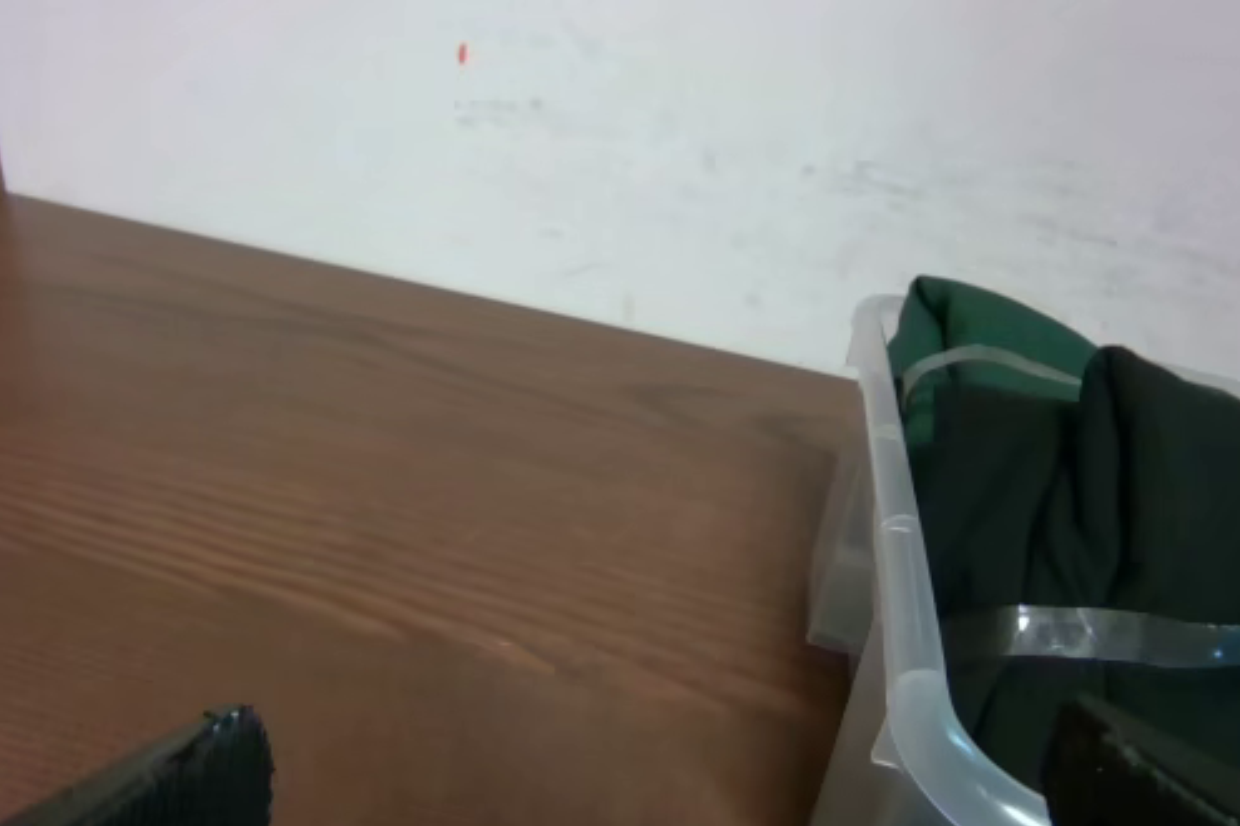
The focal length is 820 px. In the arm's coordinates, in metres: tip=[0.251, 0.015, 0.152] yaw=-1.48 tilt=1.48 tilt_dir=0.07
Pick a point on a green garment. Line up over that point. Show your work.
Green garment: pixel (962, 315)
Where the gripper would land: below the image
Error right in the image ≈ 0.136 m
Error up in the image ≈ 0.244 m
Image right, in the arm's axes = (cos(yaw), sin(yaw)) = (cos(-1.48), sin(-1.48)) = (0.091, -0.996)
Image up, in the arm's axes = (-sin(yaw), cos(yaw)) = (0.996, 0.091)
Move = error right × image right + error up × image up = 0.136 × (0.091, -0.996) + 0.244 × (0.996, 0.091) = (0.255, -0.113) m
Goal = tip + move = (0.251, 0.015) + (0.255, -0.113) = (0.506, -0.098) m
Distance to move = √(0.255² + (-0.113)²) = 0.279 m
Lined up to begin with (within 0.02 m)? 0.279 ≥ 0.02, so no
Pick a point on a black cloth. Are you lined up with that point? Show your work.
Black cloth: pixel (1140, 500)
Where the gripper would land: below the image
Error right in the image ≈ 0.138 m
Error up in the image ≈ 0.112 m
Image right, in the arm's axes = (cos(yaw), sin(yaw)) = (cos(-1.48), sin(-1.48)) = (0.091, -0.996)
Image up, in the arm's axes = (-sin(yaw), cos(yaw)) = (0.996, 0.091)
Move = error right × image right + error up × image up = 0.138 × (0.091, -0.996) + 0.112 × (0.996, 0.091) = (0.124, -0.127) m
Goal = tip + move = (0.251, 0.015) + (0.124, -0.127) = (0.375, -0.112) m
Distance to move = √(0.124² + (-0.127)²) = 0.177 m
Lined up (within 0.02 m)? 0.177 ≥ 0.02, so no
